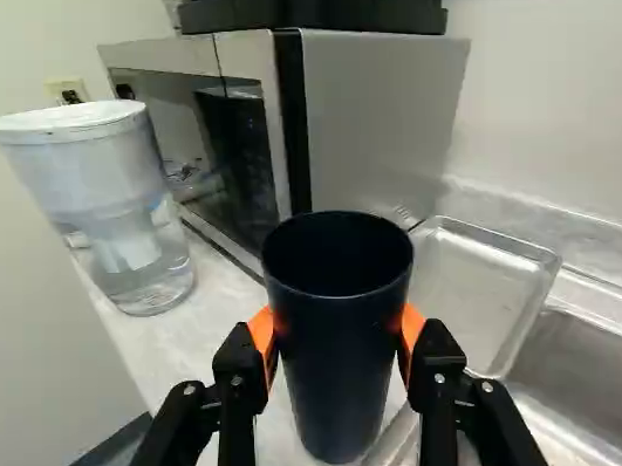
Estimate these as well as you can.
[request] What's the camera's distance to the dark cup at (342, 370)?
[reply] Roughly 12 cm from the viewpoint.
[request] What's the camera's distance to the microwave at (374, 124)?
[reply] Roughly 33 cm from the viewpoint.
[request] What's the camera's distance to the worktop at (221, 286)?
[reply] Roughly 46 cm from the viewpoint.
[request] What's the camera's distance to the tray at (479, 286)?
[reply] Roughly 43 cm from the viewpoint.
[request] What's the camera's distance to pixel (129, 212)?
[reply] Roughly 34 cm from the viewpoint.
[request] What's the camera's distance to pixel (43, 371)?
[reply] Roughly 76 cm from the viewpoint.
